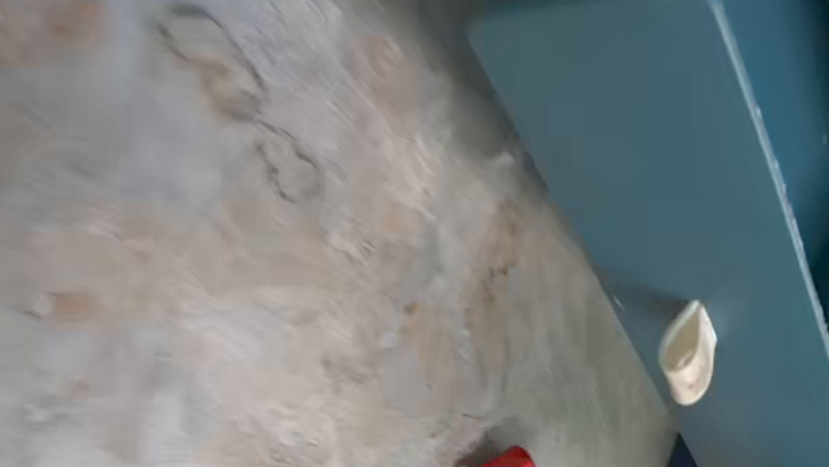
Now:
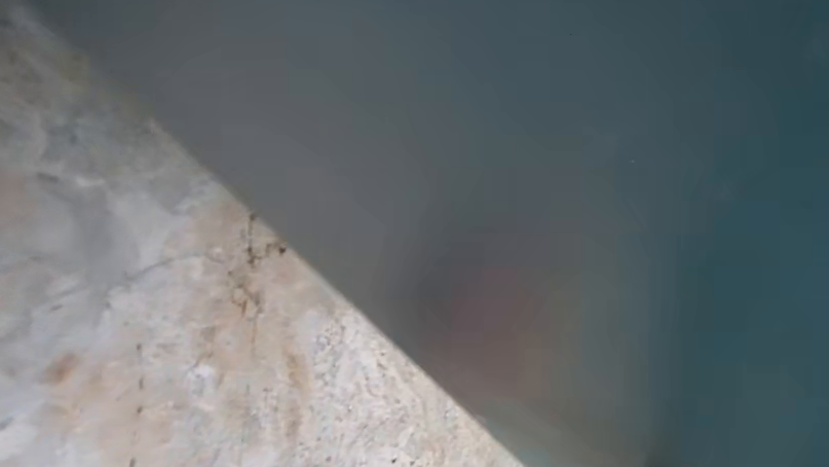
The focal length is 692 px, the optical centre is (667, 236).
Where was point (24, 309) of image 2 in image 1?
[403, 272]
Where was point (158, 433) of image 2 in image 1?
[443, 361]
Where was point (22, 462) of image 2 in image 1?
[392, 352]
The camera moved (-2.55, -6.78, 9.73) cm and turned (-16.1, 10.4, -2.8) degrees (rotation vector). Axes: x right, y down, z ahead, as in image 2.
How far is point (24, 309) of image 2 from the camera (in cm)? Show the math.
Match in image 1: (403, 272)
Lens distortion: small
With the camera's turn undone = (403, 272) rotated by (16.1, -10.4, 2.8) degrees = (239, 50)
Shift in y = 50 - 309 = -259 px
Pixels from centre = 50 - 236 = -186 px
Depth = (focal length * move down - pixels from centre * move ahead) / shift = (692 * (-6.78) - (-186) * 9.73) / (-259) = (-4691.76 - (-1809.78)) / (-259) = -2881.98 / (-259) = 11.1 cm
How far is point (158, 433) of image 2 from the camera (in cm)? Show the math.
Match in image 1: (443, 361)
Lens distortion: small, but non-square pixels can throw off triangulation
Depth by eye ≈ 13.6 cm
